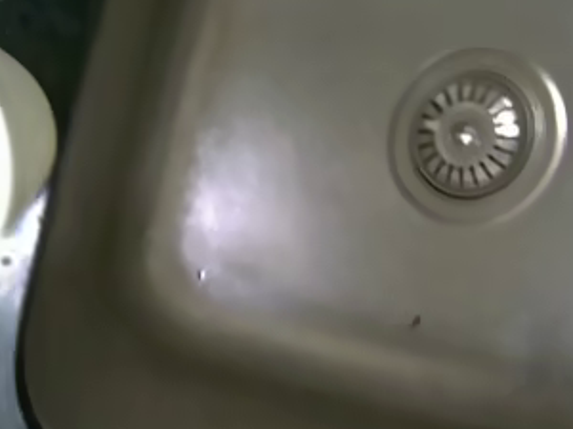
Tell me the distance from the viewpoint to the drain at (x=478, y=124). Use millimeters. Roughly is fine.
About 410 mm
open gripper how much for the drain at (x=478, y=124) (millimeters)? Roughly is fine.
About 115 mm
